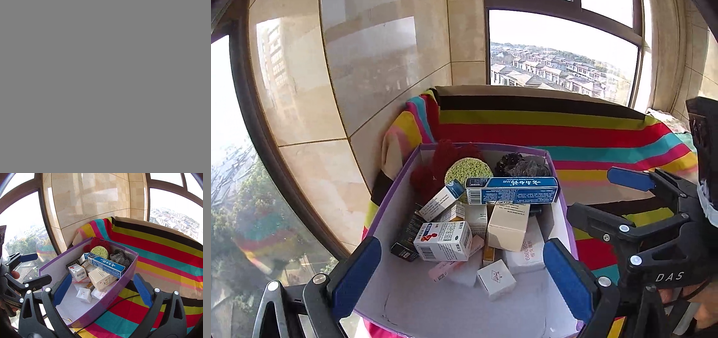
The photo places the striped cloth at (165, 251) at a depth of 38.3cm.
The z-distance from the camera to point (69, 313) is 21.0cm.
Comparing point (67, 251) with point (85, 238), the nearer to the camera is point (67, 251).
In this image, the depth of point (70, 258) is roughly 34.2cm.
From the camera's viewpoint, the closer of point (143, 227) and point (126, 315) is point (126, 315).
